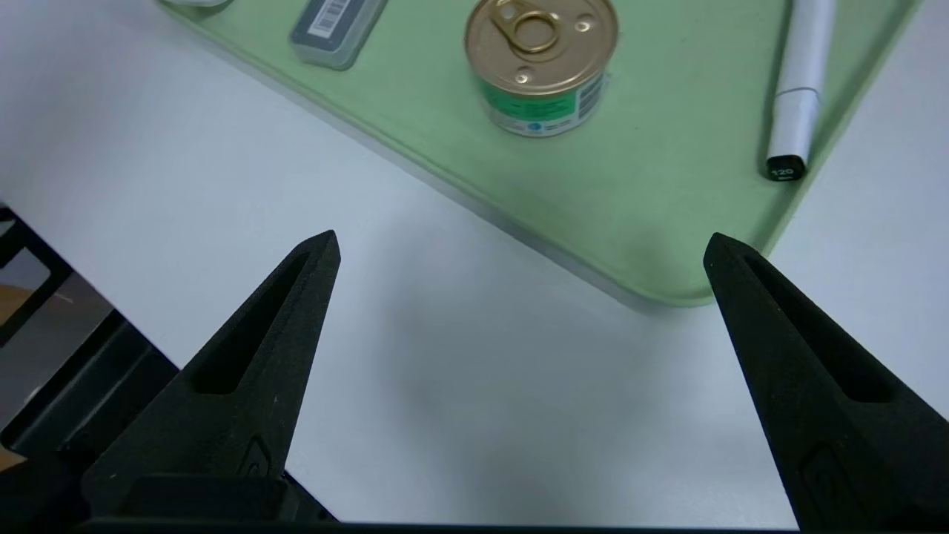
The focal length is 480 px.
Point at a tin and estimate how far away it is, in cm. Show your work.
Pixel: (538, 41)
Edge pixels: (472, 68), (605, 68)
Span in pixels = 605 - 472 = 133 px
True span ≈ 5.6 cm
Depth = focal length * true span / span in pixels = 480 * 5.6 / 133 = 20.2 cm
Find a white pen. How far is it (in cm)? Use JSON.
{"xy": [802, 86], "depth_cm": 20.2}
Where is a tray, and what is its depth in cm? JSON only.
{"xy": [624, 188], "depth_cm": 21.7}
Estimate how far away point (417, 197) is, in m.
0.234
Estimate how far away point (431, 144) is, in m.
0.239
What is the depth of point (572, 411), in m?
0.193
